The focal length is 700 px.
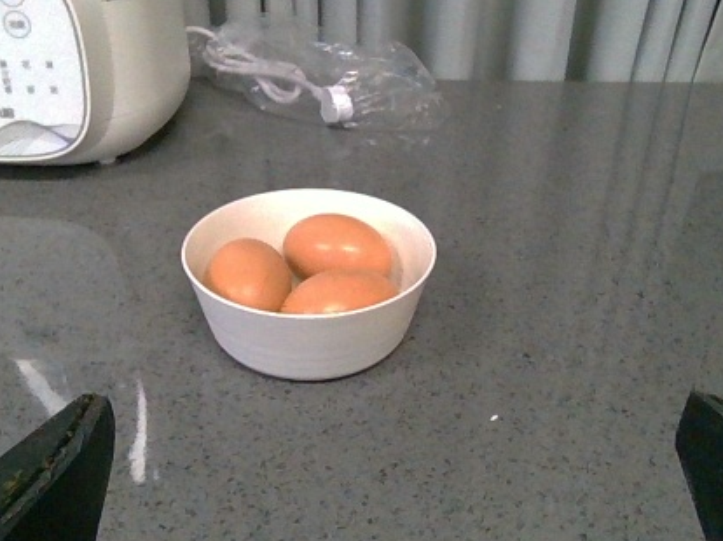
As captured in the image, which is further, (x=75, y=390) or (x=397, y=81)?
(x=397, y=81)

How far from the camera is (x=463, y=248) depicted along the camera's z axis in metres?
0.423

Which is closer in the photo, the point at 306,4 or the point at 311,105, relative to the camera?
the point at 311,105

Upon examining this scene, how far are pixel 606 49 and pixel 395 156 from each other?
1.081ft

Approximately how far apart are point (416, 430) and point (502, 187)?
25.6 centimetres

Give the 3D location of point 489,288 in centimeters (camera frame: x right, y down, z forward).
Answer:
(7.0, 1.0, 38.6)

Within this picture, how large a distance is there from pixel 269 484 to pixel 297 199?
162mm

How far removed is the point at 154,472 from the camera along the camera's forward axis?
268 mm

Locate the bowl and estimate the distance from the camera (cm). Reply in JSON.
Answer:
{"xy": [309, 334], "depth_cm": 28.7}

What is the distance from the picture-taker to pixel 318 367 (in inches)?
12.03

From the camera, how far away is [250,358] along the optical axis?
30.9cm

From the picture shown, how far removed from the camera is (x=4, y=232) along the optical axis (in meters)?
0.423

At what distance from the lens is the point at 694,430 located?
9.9 cm

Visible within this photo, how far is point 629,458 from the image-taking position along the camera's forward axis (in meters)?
0.285

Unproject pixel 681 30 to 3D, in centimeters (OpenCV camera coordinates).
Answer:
(32.7, -24.6, 71.9)

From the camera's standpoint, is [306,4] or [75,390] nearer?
[75,390]

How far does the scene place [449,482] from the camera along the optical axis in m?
0.270

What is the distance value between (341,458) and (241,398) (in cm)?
5.5
